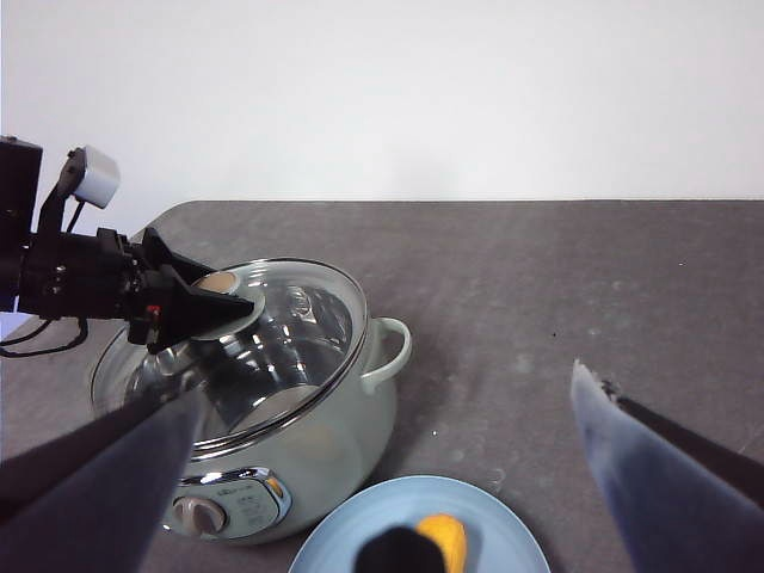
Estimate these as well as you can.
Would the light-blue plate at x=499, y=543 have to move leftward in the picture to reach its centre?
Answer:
Yes.
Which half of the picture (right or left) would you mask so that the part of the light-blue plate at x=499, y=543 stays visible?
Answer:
Left.
